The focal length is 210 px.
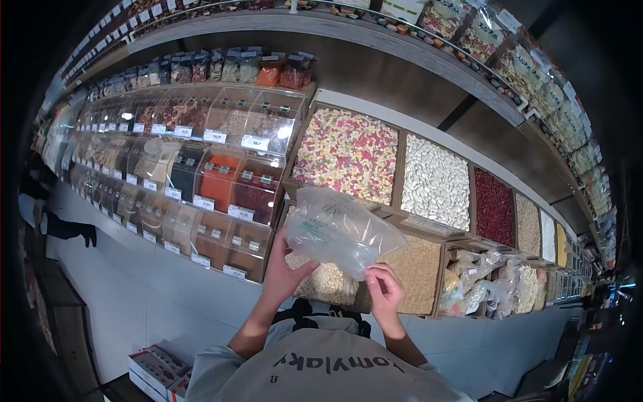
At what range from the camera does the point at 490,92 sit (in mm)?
295

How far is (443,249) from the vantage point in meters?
0.789

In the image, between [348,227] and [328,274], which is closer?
[348,227]

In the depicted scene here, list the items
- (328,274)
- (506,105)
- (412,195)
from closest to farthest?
(506,105), (412,195), (328,274)

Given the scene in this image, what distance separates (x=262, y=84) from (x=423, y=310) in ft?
3.560

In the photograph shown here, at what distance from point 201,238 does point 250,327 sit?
21.85 inches

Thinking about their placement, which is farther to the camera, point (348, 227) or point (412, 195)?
point (412, 195)

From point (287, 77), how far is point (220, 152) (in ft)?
1.254

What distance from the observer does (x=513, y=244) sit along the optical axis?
671 millimetres

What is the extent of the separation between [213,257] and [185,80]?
0.790m

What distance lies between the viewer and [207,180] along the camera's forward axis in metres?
0.701

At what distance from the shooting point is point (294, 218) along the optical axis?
0.362 metres

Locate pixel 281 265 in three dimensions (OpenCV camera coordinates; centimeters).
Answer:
(-9.4, 9.5, 36.9)

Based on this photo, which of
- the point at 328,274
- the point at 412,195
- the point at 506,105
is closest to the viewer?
the point at 506,105

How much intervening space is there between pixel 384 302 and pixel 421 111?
29.28 inches

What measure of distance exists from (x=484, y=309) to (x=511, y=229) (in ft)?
1.372

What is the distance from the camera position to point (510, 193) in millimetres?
730

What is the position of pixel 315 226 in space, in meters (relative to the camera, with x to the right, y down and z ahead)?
(-0.028, 0.021, 0.350)

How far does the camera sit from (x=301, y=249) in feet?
1.221

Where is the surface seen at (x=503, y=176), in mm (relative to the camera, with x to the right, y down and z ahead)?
(1862, -416, 1602)

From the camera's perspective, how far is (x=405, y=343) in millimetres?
379

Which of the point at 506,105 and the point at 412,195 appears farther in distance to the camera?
the point at 412,195

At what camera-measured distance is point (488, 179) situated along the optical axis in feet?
2.328
